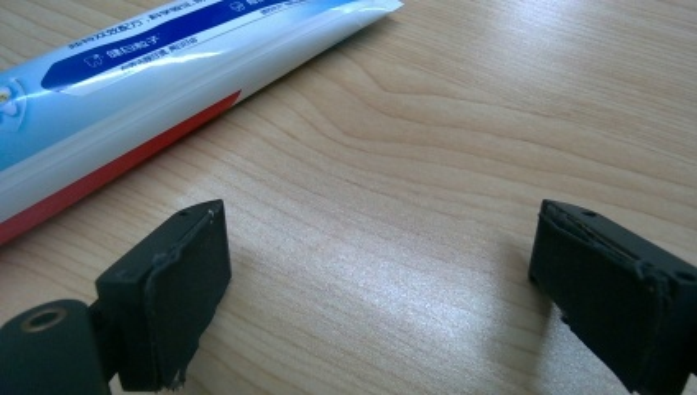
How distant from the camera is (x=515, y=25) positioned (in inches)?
5.91

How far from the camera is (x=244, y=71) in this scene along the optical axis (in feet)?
0.383

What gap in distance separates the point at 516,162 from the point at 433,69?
0.159 ft

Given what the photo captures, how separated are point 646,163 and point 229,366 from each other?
143 millimetres

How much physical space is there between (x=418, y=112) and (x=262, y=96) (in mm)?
58

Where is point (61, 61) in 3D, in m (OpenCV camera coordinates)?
(-0.079, -0.037, 0.097)

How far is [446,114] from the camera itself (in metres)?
0.129

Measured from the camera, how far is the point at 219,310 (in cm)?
9.8

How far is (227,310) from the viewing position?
3.84 inches

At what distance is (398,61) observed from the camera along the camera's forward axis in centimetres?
14.1

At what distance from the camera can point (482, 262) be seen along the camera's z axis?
103 mm

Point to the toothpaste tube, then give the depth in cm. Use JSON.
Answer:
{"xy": [165, 74], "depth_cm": 10.4}

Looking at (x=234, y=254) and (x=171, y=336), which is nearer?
(x=171, y=336)

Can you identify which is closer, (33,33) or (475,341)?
(475,341)

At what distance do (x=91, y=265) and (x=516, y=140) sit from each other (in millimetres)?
140

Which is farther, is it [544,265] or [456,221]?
[456,221]

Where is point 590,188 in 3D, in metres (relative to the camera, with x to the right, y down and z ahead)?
(0.078, -0.003, 0.114)

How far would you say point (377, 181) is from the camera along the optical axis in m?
0.116
